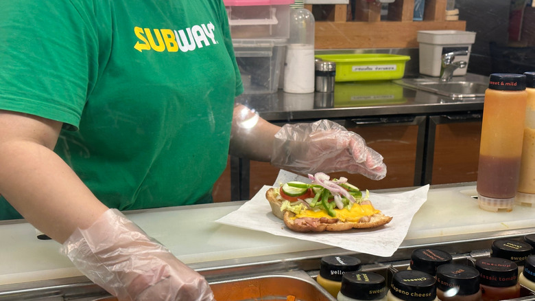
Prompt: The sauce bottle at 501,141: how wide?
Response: about 0.06 m

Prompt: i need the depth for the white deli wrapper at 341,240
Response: about 1.17 m

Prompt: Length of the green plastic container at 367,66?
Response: about 0.28 m

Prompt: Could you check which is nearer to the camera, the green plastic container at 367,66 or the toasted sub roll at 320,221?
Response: the toasted sub roll

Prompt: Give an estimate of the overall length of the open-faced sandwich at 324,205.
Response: about 0.18 m

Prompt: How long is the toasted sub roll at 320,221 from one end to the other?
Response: about 0.16 m

